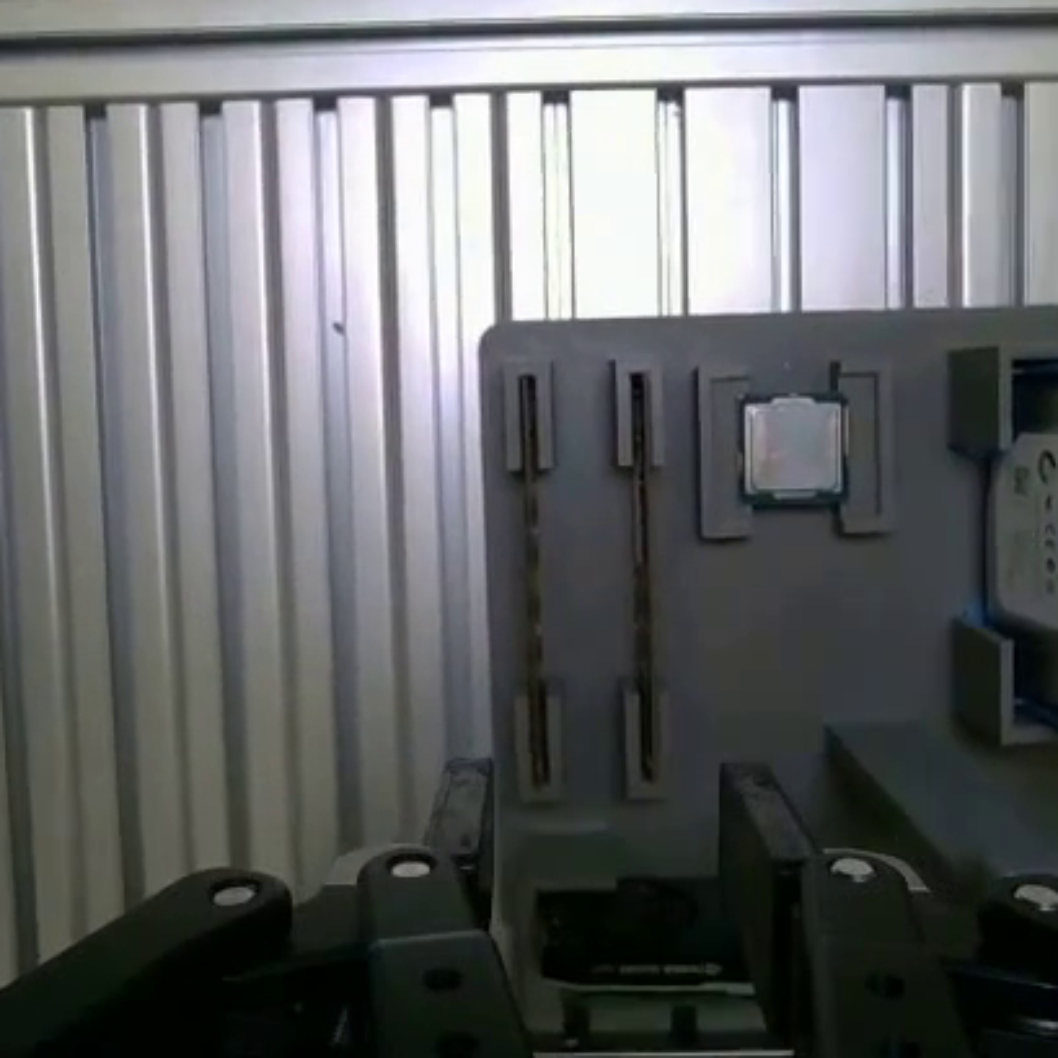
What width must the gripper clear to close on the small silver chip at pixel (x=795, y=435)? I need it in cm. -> 3.4 cm or so.
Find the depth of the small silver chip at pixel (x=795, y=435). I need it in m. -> About 0.337 m.
